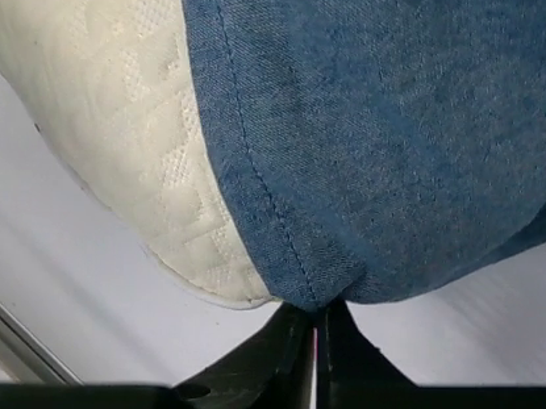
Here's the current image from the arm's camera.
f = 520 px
- Depth of the surface at (232, 241) from the viewer? No need to be exact.
- From the viewpoint of this photo, the surface at (232, 241) is 116 mm away.
- Find which of the pillowcase at (458, 115) and the surface at (104, 171) lies farther from the camera.
- Of the pillowcase at (458, 115) and the surface at (104, 171), the one sitting further away is the surface at (104, 171).
- Figure out whether the surface at (96, 371) or the surface at (403, 225) is nearer the camera.
- Between the surface at (403, 225) and the surface at (96, 371), the one more in the foreground is the surface at (403, 225).
- Which is the far one, the surface at (315, 70) or the surface at (62, 167)?
- Of the surface at (315, 70) and the surface at (62, 167), the one sitting further away is the surface at (62, 167).
- Estimate how far from the lens the surface at (336, 88) is. No need to be exact.
- From the lens, the surface at (336, 88) is about 100 mm away.
